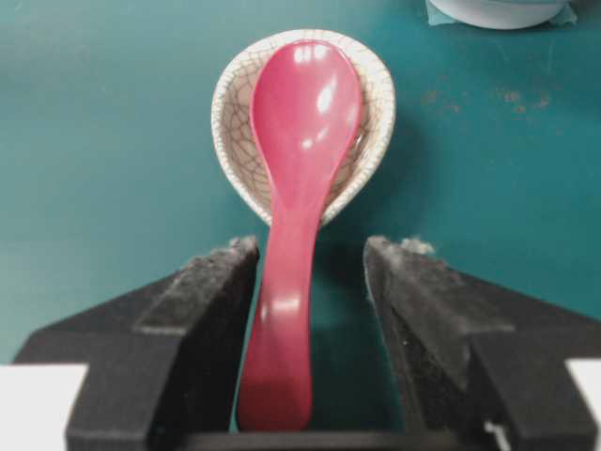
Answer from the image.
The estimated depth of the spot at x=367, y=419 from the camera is 177 mm.
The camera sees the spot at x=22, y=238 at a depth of 222 mm.
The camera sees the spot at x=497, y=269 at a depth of 208 mm.
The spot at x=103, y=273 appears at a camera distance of 210 mm.
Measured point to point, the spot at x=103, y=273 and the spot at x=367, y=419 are 101 mm apart.
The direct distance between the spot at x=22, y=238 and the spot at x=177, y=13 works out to 149 mm.
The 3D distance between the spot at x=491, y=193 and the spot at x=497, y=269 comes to 35 mm.
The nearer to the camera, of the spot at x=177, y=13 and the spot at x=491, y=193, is the spot at x=491, y=193.
